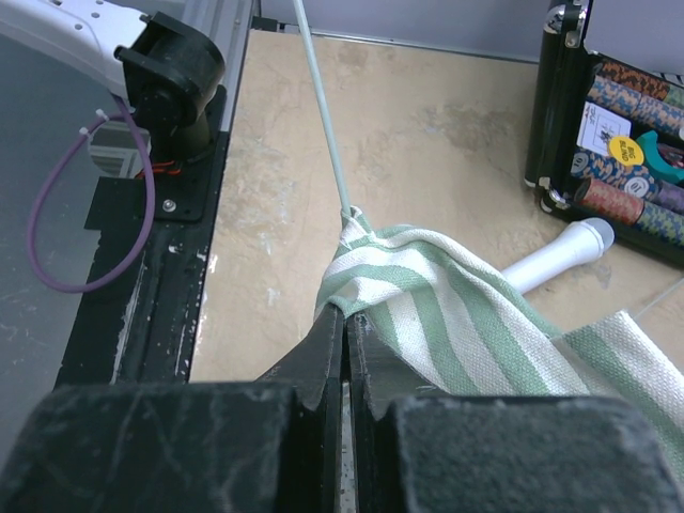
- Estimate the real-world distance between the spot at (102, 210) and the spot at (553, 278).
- It's about 50.6 cm.
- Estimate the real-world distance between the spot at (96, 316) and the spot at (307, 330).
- It's about 20.0 cm.
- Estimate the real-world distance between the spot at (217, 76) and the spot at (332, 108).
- It's about 18.7 cm.
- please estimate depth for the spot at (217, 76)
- Close to 39.9 cm.
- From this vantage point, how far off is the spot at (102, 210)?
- Roughly 44.2 cm.
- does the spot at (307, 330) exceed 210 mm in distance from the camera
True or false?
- true
